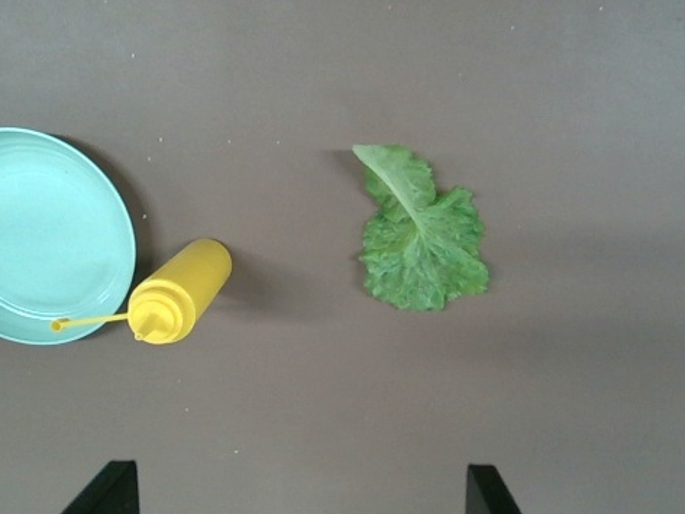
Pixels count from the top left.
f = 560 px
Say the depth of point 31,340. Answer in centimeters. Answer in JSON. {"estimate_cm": 52.2}
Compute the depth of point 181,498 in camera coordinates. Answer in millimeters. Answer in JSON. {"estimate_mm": 591}
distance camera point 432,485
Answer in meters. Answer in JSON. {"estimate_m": 0.577}
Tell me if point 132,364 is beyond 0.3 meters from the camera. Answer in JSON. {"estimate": true}
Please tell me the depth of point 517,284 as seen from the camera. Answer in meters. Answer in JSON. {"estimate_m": 0.521}
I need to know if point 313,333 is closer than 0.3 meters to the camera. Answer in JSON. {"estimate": false}
